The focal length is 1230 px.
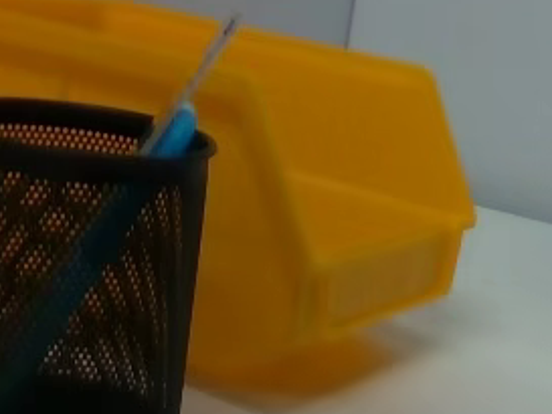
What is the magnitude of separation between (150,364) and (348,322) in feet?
0.37

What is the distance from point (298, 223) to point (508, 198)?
1.682 feet

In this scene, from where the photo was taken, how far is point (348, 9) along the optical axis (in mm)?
949

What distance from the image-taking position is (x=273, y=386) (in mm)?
477

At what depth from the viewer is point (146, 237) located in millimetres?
357

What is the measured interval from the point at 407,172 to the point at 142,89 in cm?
14.1

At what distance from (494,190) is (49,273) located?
61.5 cm

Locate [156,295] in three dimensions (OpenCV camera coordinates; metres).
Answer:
(-0.035, 0.026, 0.366)

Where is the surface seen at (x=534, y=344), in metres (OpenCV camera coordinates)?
(0.123, 0.065, 0.576)

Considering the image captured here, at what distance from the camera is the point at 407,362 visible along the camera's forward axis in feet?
1.72

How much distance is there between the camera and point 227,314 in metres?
0.46

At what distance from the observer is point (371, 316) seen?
18.86 inches

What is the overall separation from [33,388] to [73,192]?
5.9cm

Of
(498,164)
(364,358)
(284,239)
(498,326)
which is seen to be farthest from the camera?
(498,164)

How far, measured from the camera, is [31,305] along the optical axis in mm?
354

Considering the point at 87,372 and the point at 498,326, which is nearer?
the point at 87,372

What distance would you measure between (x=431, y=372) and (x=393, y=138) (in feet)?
0.35

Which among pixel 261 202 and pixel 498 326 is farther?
pixel 498 326

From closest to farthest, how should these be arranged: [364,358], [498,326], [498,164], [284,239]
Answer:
[284,239] → [364,358] → [498,326] → [498,164]

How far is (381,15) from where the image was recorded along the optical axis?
0.94 metres

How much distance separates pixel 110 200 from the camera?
13.65 inches

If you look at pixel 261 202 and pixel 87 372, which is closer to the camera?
pixel 87 372

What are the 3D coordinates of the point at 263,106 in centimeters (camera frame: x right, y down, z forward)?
(-0.4, -3.5, 43.4)
